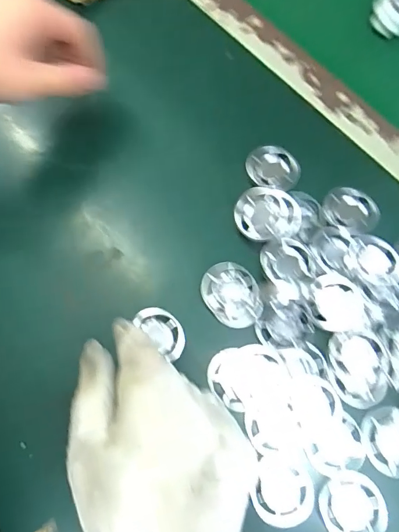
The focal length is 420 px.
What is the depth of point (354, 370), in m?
0.28
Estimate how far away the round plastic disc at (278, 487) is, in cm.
26.9
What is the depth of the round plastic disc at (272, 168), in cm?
34.8
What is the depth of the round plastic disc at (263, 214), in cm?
32.6
